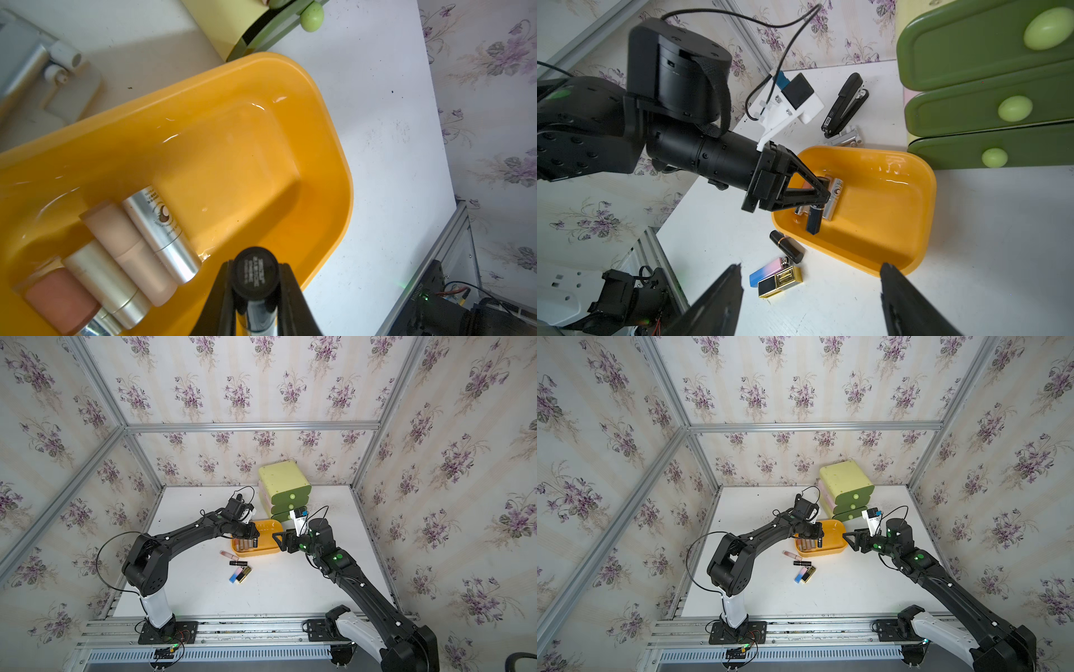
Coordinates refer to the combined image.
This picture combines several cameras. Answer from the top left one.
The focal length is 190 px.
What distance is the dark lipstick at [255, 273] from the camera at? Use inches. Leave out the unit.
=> 2.8
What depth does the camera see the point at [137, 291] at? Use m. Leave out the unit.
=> 0.138
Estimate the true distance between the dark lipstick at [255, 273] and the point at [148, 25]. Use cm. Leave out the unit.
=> 19.5
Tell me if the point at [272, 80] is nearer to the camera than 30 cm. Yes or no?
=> yes
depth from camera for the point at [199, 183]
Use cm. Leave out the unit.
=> 17.2
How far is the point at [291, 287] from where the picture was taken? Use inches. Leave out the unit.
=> 2.9
